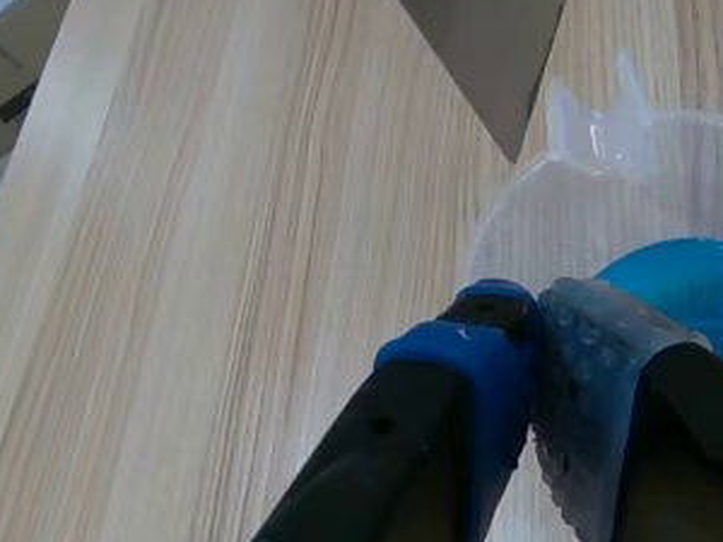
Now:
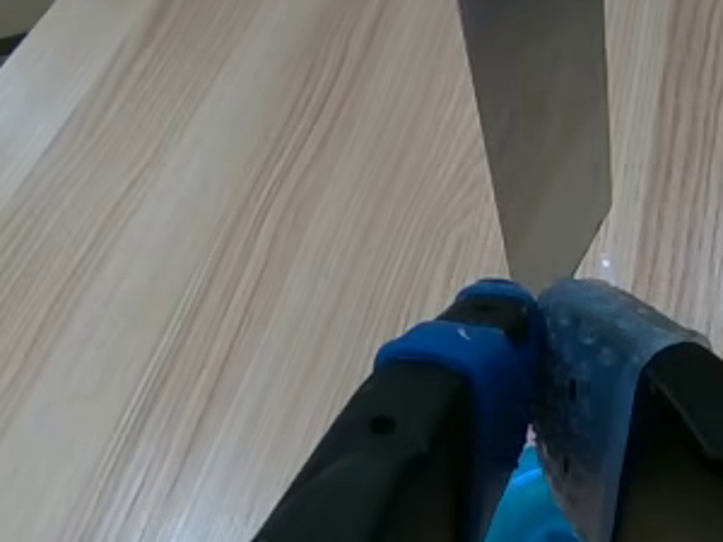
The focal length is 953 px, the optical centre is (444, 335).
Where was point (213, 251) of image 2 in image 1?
[270, 182]
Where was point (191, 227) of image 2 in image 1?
[245, 167]
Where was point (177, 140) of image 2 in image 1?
[212, 90]
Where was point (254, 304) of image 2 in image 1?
[319, 220]
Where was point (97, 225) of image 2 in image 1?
[162, 192]
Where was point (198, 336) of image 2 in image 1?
[276, 264]
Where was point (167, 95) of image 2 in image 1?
[192, 50]
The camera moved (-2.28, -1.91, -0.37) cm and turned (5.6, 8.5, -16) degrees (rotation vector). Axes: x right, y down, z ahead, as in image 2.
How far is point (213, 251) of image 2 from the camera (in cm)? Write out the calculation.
Same point in image 1: (270, 182)
Lens distortion: small
With the camera's turn undone = (270, 182) rotated by (-5.6, -8.5, 16) degrees = (162, 209)
Shift in x = 162 - 213 = -51 px
Pixels from centre = 162 - 444 = -282 px
Depth = (focal length * move right - pixels from centre * move ahead) / shift = (953 * (-2.28) - (-282) * (-0.37)) / (-51) = (-2172.84 - 104.34) / (-51) = -2277.18 / (-51) = 44.7 cm
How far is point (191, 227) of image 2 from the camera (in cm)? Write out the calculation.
Same point in image 1: (245, 167)
Lens distortion: small
With the camera's turn undone = (245, 167) rotated by (-5.6, -8.5, 16) degrees = (141, 187)
Shift in x = 141 - 191 = -50 px
Pixels from centre = 141 - 444 = -303 px
Depth = (focal length * move right - pixels from centre * move ahead) / shift = (953 * (-2.28) - (-303) * (-0.37)) / (-50) = (-2172.84 - 112.11) / (-50) = -2284.95 / (-50) = 45.7 cm
